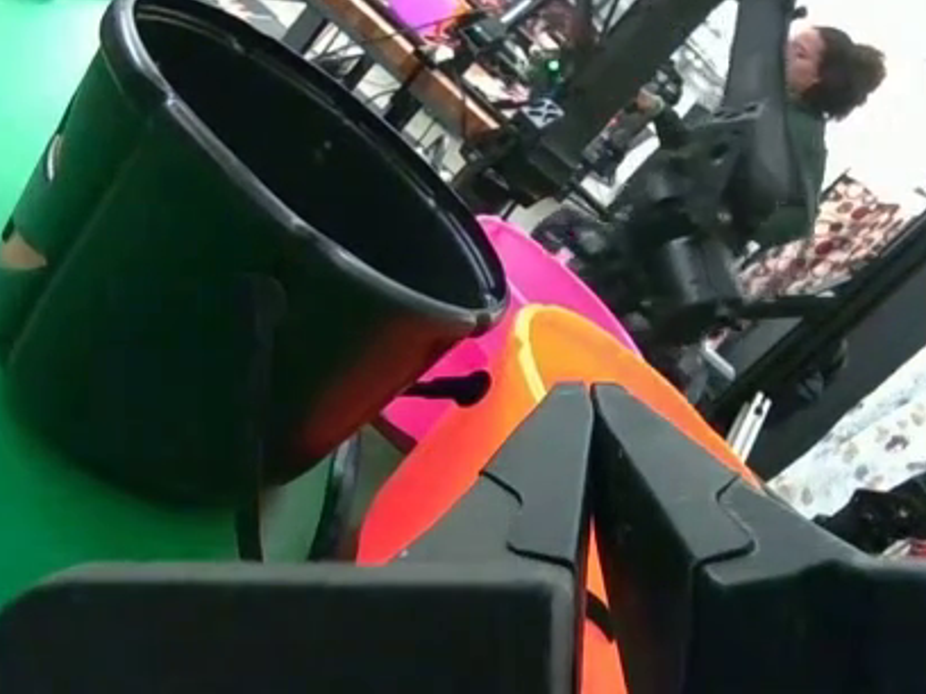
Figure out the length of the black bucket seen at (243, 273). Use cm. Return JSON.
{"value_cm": 20.0}
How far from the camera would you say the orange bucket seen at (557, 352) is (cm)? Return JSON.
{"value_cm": 35.0}
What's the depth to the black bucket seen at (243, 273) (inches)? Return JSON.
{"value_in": 8.6}
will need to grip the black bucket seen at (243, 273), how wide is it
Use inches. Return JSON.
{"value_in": 5.6}
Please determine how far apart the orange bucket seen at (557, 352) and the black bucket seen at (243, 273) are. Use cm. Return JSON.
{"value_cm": 16.8}
